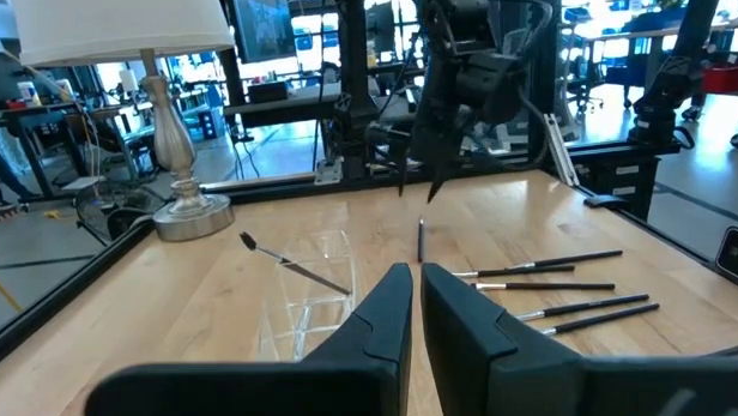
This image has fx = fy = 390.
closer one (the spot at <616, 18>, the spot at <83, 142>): The spot at <616, 18>
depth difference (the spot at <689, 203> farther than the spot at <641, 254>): 1.98 m
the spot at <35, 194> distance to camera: 4.02 m
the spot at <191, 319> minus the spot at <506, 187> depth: -0.28 m
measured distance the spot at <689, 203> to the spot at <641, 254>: 2.62 m
